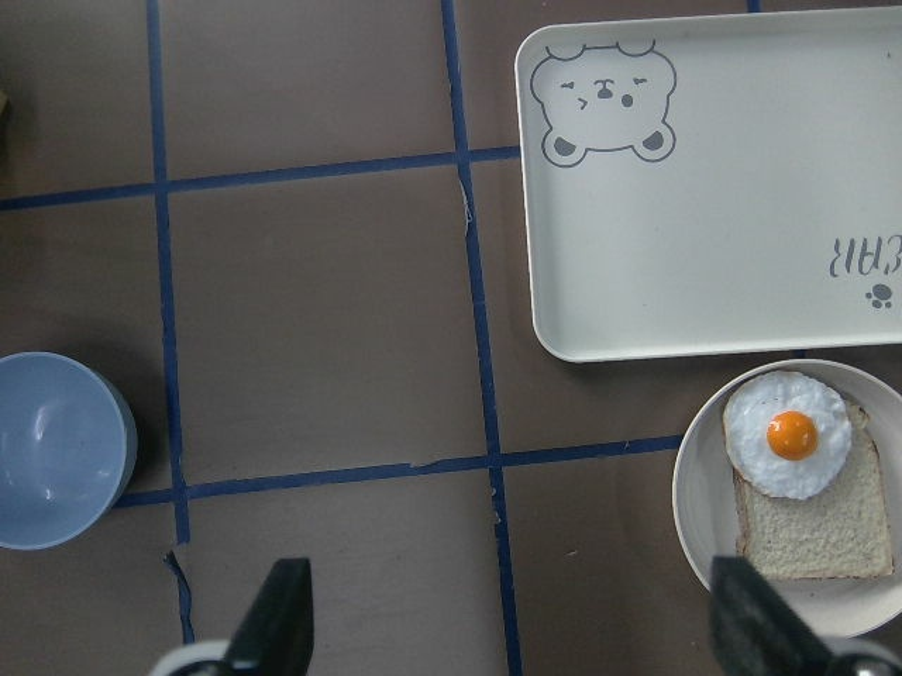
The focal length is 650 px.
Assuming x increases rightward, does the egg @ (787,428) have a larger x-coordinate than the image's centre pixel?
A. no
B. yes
B
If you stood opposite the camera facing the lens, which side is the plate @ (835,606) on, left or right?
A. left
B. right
A
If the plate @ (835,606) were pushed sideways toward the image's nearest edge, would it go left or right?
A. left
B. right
B
